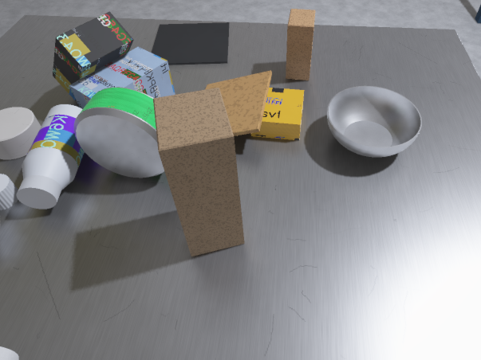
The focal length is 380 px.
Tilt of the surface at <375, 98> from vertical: 23°
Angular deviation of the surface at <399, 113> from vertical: 32°
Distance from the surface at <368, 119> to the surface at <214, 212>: 8.4 inches
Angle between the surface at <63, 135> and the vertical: 57°
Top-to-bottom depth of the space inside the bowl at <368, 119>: 1.2 inches
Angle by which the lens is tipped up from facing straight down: 39°
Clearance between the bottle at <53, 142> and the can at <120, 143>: 0.4 inches
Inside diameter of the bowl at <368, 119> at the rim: 3.4 inches
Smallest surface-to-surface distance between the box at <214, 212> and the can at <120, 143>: 1.2 inches
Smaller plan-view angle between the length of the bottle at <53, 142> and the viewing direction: 4°
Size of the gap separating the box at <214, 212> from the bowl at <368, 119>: 4.3 inches
